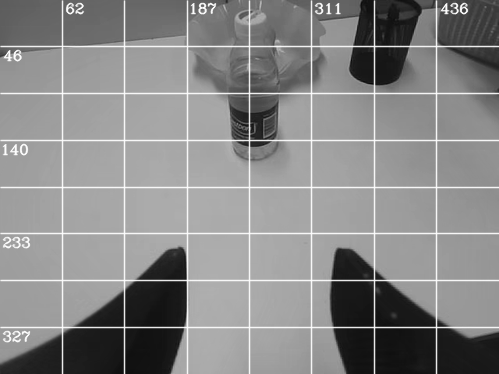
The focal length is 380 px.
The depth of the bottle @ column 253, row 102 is 41.2 centimetres.
